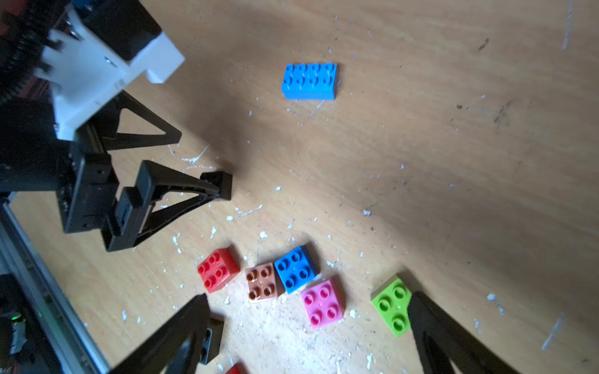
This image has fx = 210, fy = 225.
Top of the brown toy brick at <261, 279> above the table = 24 millimeters.
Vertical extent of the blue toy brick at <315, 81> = 23 millimeters.
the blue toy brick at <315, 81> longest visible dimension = 63 millimeters.
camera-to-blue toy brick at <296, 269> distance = 204 millimeters.
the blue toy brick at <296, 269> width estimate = 35 millimeters.
